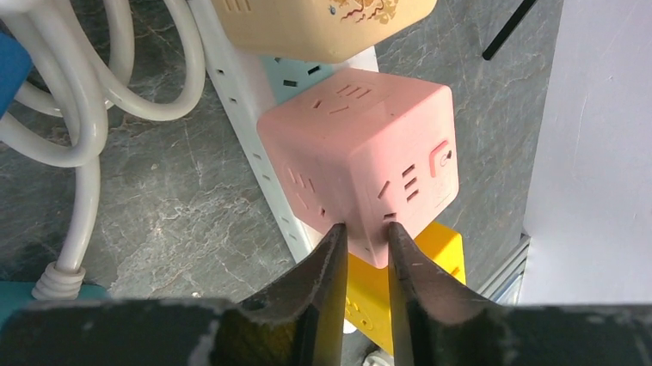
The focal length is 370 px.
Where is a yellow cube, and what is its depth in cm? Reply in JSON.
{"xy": [310, 19], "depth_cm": 9.9}
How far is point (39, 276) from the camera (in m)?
0.142
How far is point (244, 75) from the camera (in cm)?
14.8
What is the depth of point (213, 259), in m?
0.196
